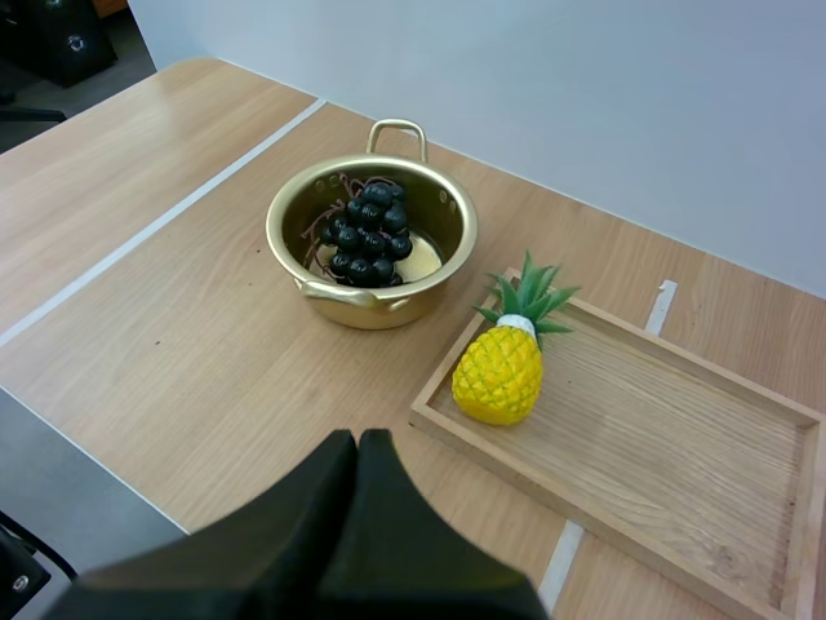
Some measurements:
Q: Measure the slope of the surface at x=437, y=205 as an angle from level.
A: 76 degrees.
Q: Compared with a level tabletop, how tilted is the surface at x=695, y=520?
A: 0 degrees.
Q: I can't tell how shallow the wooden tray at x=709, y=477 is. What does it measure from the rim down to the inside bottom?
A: 1.5 cm.
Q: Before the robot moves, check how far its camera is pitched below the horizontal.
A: 53 degrees.
